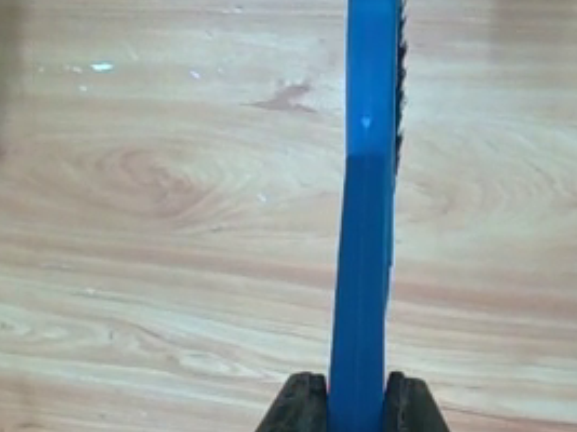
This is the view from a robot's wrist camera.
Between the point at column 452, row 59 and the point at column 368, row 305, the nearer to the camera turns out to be the point at column 368, row 305.
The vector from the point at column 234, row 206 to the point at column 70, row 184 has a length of 7.3 cm.
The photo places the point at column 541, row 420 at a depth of 37.3 cm.
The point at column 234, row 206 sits 37.2 cm from the camera.
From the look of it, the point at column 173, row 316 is 41.1 cm from the camera.
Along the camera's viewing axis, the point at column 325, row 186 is 35.4 cm out.
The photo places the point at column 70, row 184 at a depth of 39.3 cm.
